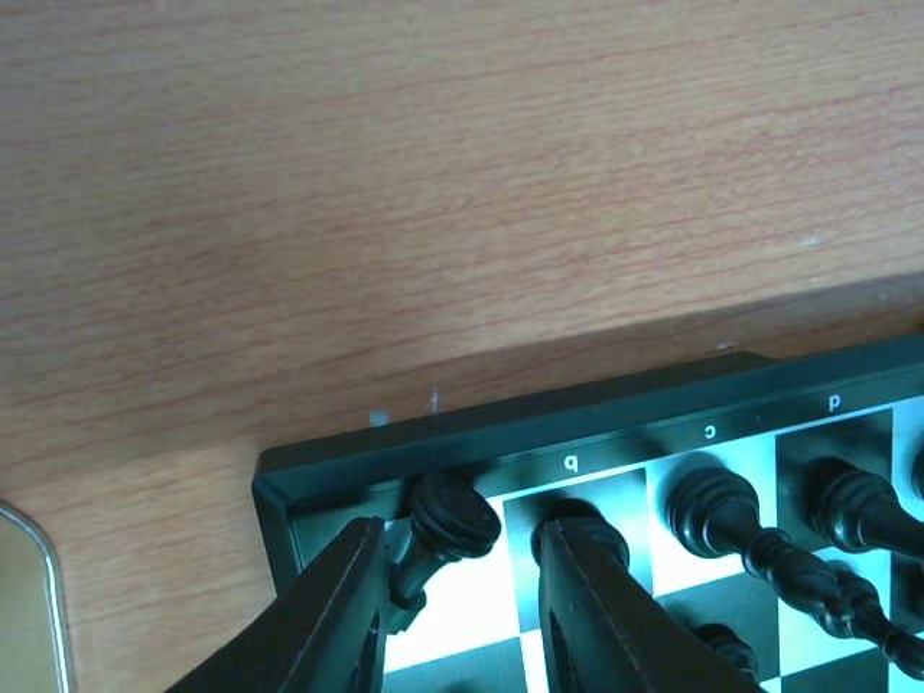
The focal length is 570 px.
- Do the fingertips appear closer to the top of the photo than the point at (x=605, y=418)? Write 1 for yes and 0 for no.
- 0.
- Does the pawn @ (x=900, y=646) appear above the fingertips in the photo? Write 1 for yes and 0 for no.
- 0.
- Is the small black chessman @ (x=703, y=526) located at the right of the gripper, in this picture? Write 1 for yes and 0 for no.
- 1
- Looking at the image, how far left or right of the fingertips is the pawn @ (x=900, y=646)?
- It comes to 9.1 centimetres right.
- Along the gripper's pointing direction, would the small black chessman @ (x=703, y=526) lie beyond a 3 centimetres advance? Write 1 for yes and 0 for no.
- 0
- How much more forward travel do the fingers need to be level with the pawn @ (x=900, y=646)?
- That'd be 1.0 centimetres.
